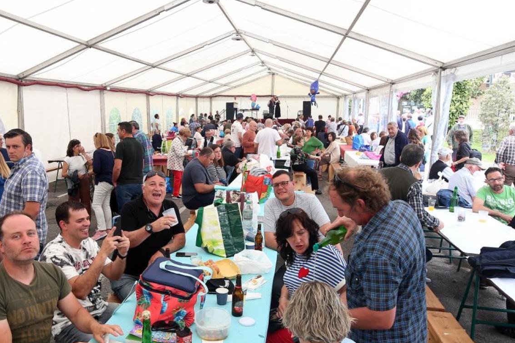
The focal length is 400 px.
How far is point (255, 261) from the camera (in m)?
2.990
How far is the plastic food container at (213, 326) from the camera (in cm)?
213.1
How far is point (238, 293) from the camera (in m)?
2.354
